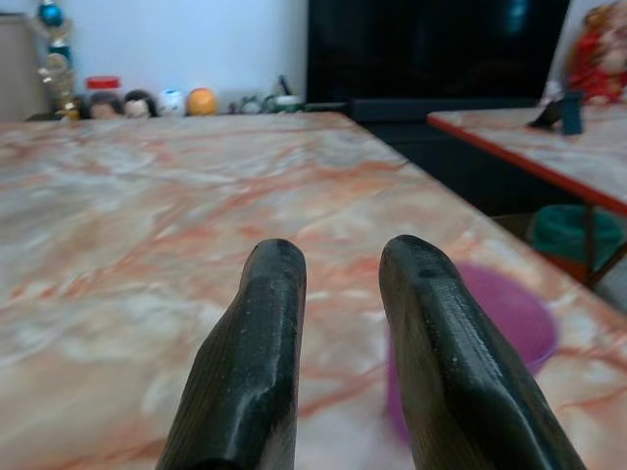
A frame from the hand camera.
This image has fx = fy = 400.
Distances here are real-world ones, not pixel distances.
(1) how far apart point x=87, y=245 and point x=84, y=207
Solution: 9.5 cm
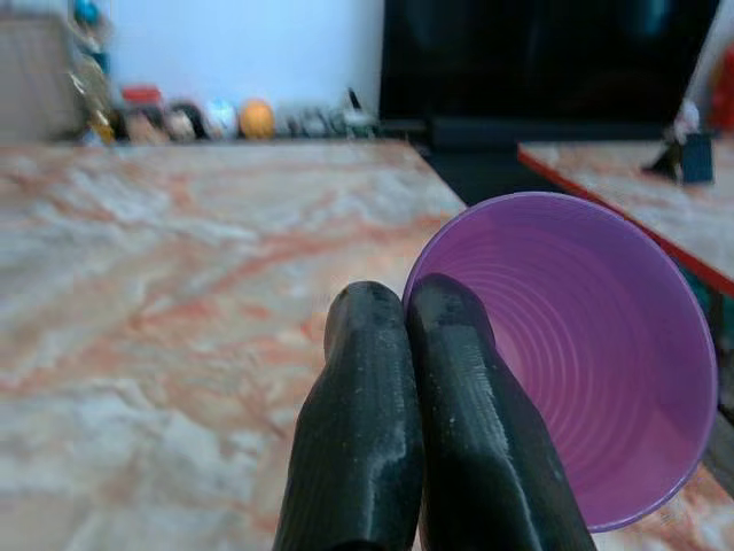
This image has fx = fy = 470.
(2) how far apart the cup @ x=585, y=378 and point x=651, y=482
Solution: 3.7 cm
